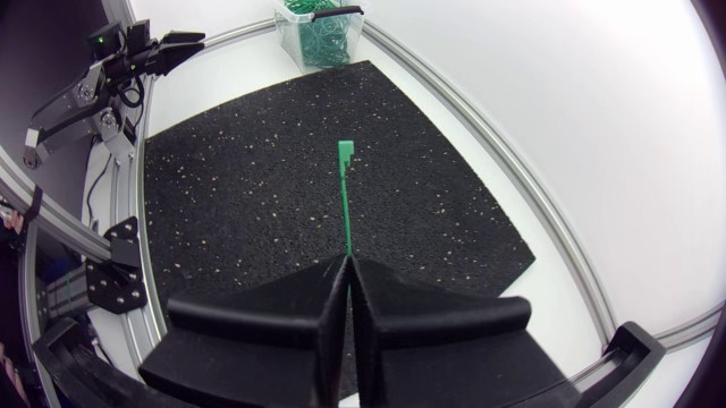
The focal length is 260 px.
Would you say the surface at [355, 383] sits under 60 cm away from the camera?
Answer:
yes
How much distance lies between the surface at [217, 279] and the surface at [322, 228], point to point?
Answer:
Approximately 18 cm.
Looking at this photo, is the surface at [192, 82] farther from the camera than the surface at [322, 228]?
Answer:
yes
Pick the farther one: the surface at [217, 279] or the surface at [445, 26].
Answer:
The surface at [445, 26].
